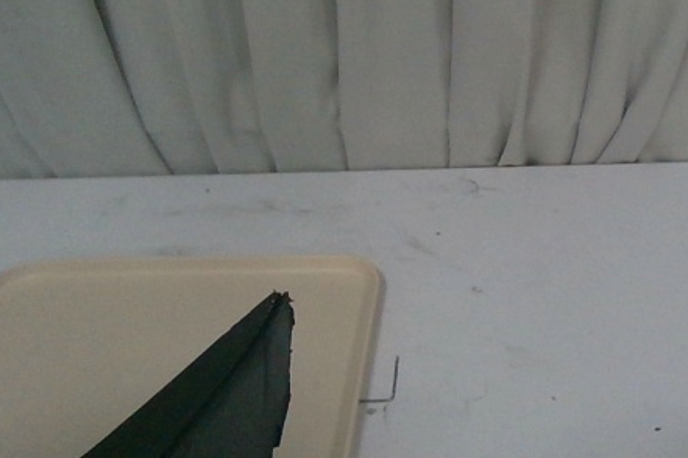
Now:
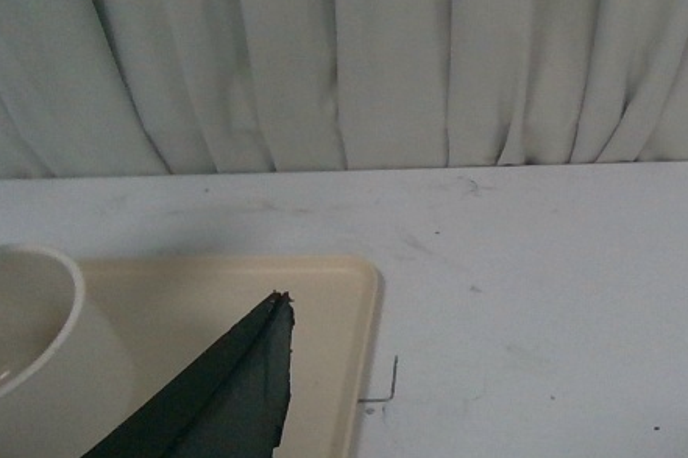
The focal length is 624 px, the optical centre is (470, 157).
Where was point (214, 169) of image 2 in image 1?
[215, 169]
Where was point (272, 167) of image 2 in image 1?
[273, 167]
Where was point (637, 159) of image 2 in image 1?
[637, 160]
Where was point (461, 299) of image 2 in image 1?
[461, 300]
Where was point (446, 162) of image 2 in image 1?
[447, 163]
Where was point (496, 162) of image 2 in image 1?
[497, 163]
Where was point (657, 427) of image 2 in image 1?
[658, 428]
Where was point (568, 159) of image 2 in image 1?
[569, 160]
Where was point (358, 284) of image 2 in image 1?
[359, 284]
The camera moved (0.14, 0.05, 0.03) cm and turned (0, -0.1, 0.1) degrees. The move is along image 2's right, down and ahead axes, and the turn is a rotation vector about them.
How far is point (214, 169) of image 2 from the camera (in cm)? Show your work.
In image 1: (215, 169)
Lens distortion: small
Without the rotation = (215, 169) rotated by (0, 0.1, -0.1) degrees = (216, 169)
Parallax in x = 216 - 214 = 2 px, too small to triangulate
Estimated depth ≈ 61.6 cm
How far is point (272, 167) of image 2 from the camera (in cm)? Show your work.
In image 1: (273, 167)
Lens distortion: small
Without the rotation = (273, 167) rotated by (0, 0.1, -0.1) degrees = (274, 167)
Parallax in x = 274 - 272 = 2 px, too small to triangulate
Estimated depth ≈ 61.8 cm
